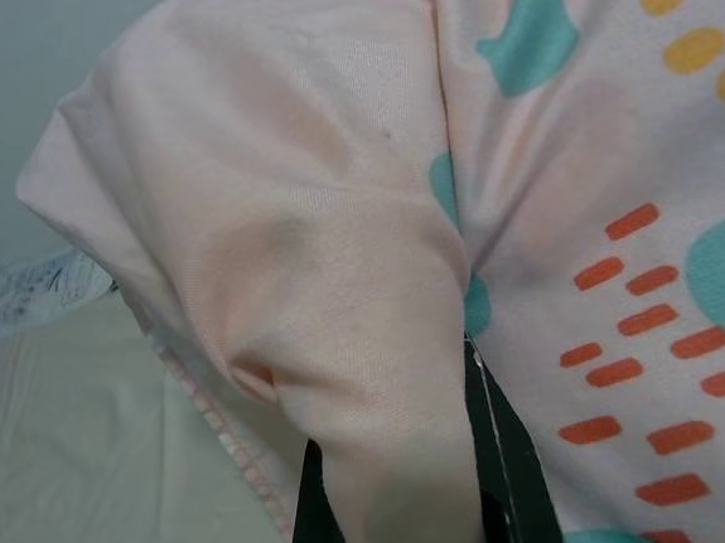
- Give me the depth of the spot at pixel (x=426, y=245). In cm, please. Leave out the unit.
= 7.5
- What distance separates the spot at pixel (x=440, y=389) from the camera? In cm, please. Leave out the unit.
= 6.3
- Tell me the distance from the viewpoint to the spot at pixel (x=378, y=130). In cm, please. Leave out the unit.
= 9.4
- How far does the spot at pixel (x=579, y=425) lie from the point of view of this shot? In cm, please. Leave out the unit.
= 8.7
